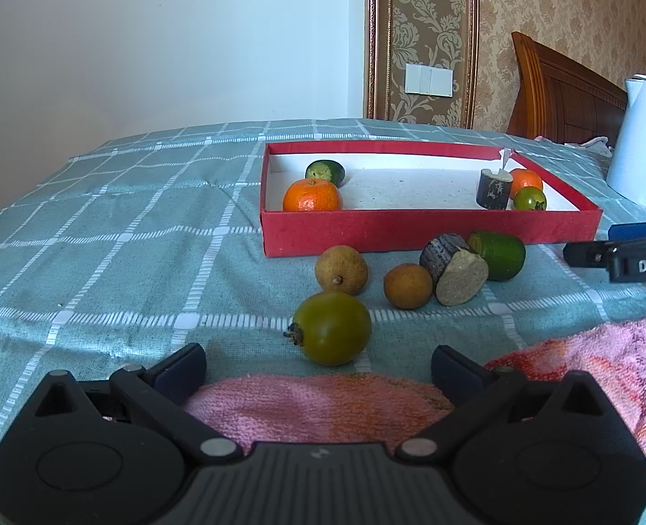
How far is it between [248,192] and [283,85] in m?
0.657

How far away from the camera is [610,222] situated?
31.3 cm

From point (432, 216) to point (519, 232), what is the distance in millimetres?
86

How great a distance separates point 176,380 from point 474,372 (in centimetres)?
10.4

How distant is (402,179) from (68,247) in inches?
13.32

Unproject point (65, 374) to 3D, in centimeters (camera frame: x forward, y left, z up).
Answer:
(7.5, 7.5, -3.3)

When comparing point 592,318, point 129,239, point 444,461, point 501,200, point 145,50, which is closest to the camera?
point 444,461

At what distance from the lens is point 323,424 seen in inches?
4.27

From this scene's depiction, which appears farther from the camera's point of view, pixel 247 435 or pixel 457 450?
pixel 247 435

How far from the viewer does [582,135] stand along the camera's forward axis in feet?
3.678

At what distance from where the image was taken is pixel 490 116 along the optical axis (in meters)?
1.064

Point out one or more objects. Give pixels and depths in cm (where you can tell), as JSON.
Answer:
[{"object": "red box", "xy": [429, 230]}, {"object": "larger green fruit", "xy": [332, 327], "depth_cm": 13.9}, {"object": "pink towel", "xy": [320, 407], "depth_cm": 11.5}, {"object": "green chunk", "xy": [499, 255], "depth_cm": 19.3}, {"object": "wooden headboard", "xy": [558, 94], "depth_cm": 98.6}]

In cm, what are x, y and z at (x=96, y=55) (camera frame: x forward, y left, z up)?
(61.3, 58.0, 53.5)

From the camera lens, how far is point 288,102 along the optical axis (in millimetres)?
867

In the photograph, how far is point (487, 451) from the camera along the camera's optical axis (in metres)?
0.054

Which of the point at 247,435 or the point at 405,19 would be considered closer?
the point at 247,435

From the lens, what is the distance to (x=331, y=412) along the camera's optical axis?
0.370 ft

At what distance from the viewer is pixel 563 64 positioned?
97.9 centimetres
